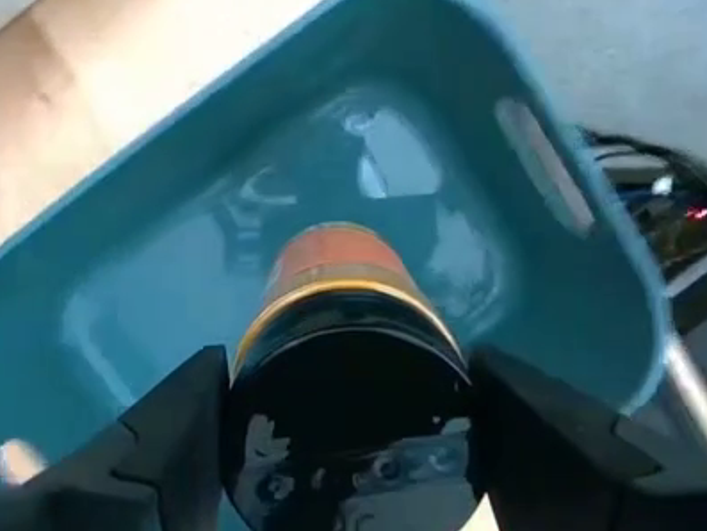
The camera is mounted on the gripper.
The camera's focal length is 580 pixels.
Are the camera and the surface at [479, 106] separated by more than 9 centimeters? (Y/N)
Y
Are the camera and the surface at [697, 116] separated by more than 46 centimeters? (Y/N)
Y
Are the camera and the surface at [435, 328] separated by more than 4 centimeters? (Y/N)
Y
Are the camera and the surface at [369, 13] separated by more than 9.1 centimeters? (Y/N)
Y
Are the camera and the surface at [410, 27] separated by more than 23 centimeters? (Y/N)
N
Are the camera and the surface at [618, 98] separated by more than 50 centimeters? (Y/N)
Y
